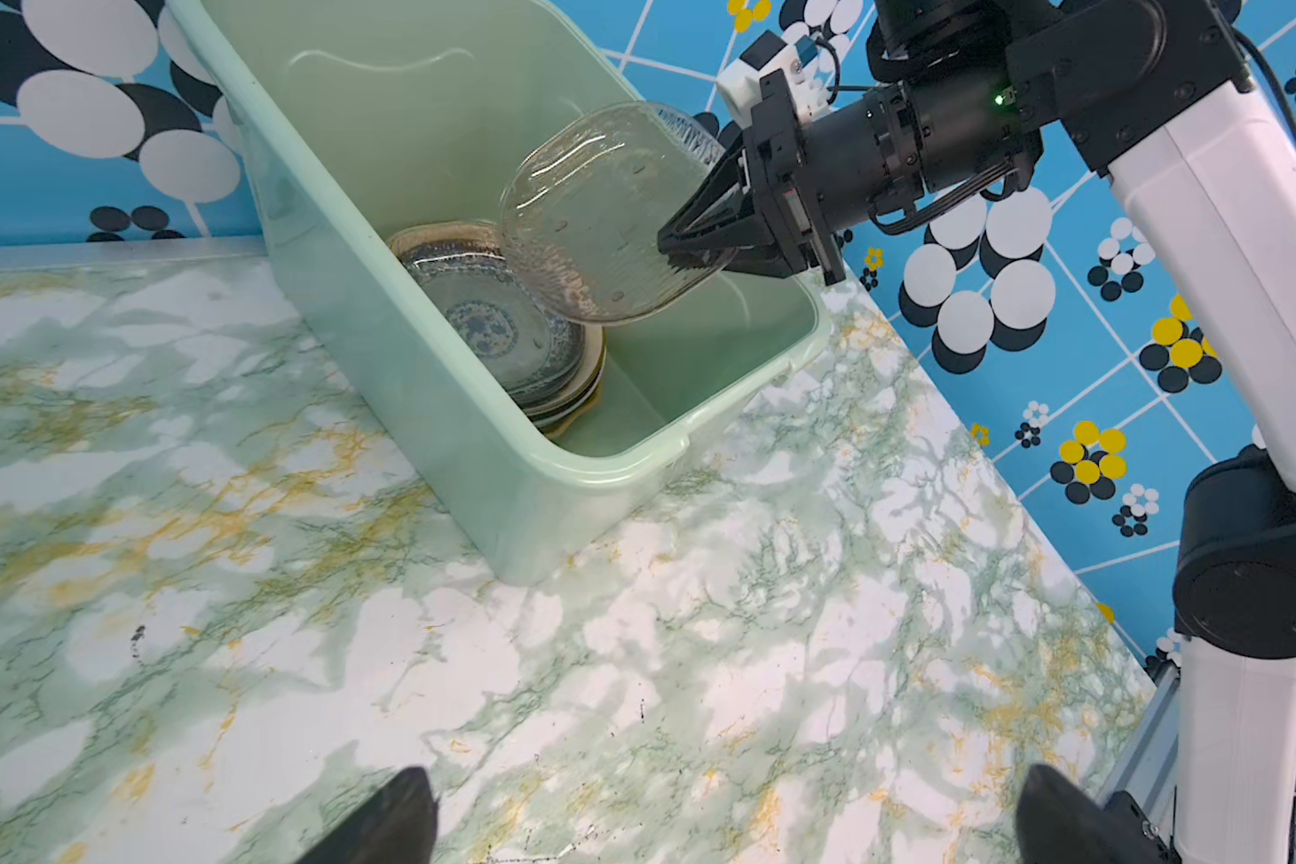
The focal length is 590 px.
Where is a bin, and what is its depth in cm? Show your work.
Position in the image: (399, 87)
Endpoints: (305, 316), (621, 76)
Apparent size = √((621 - 305)² + (316 - 76)²) = 397 px
Real size ≈ 28.1 cm
Distance from the camera = focal length · real size / apparent size = 590 · 28.1 / 397 = 41.8 cm
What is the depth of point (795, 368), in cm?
37.2
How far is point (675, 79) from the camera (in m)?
0.608
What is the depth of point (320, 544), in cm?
38.0
